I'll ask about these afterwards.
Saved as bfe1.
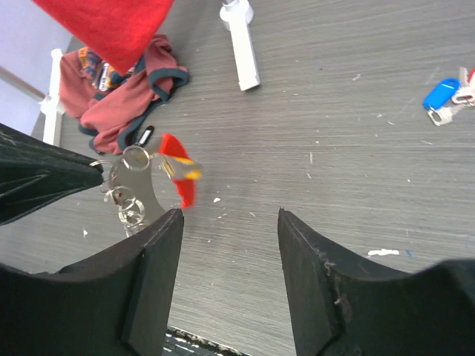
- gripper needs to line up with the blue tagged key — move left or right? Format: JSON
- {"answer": "right"}
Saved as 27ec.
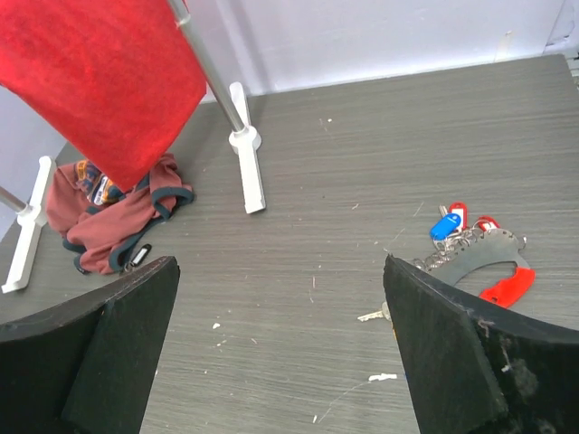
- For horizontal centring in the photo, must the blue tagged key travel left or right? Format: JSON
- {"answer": "left"}
